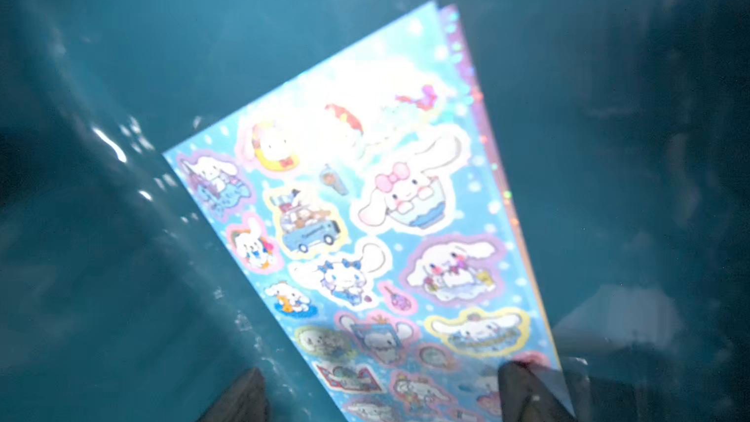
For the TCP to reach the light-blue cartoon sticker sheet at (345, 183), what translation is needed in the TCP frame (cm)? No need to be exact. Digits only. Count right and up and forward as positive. [-1, 5, 1]
